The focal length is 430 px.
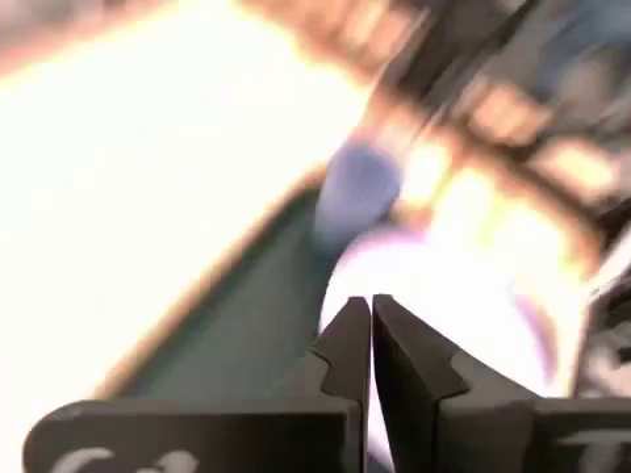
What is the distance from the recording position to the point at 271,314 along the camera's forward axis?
38.1cm

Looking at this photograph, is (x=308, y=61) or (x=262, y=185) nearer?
(x=262, y=185)

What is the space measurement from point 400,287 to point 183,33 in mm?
391

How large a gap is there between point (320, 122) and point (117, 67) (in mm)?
228

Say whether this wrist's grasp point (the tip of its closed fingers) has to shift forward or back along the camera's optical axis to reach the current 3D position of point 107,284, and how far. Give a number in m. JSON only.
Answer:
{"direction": "forward", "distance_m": 0.244}

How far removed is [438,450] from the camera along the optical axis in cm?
5.9

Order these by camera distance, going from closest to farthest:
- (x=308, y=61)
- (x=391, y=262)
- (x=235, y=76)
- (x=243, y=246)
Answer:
(x=243, y=246)
(x=391, y=262)
(x=235, y=76)
(x=308, y=61)

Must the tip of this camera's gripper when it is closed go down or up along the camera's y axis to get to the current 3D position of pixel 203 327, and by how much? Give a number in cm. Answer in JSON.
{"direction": "down", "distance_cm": 5.6}

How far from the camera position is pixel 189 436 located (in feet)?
0.118

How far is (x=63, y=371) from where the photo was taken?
316 mm

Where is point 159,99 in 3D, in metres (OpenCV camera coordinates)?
(-0.165, -0.146, 0.458)

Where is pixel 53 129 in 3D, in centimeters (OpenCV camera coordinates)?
(-24.4, -10.0, 40.4)

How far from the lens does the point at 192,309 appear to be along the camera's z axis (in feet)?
1.194

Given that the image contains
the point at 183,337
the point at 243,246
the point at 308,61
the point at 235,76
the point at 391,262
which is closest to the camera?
the point at 183,337

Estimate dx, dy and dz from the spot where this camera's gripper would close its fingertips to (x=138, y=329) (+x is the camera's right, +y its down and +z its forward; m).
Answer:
(-0.155, 0.054, 0.235)

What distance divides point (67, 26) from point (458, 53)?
48.5cm

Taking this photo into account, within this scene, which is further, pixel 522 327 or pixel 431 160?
pixel 431 160

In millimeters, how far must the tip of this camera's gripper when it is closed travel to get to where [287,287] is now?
294

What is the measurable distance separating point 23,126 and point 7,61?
8.2cm

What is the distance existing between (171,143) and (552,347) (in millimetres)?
449

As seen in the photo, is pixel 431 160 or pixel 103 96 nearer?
pixel 103 96

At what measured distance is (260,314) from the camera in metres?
0.378

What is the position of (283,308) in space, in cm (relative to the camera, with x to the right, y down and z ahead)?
(-2.9, 6.5, 38.8)

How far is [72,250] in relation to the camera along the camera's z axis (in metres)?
0.357

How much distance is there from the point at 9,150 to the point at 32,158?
0.019 meters

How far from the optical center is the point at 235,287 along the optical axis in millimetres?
384

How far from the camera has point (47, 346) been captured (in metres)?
0.320
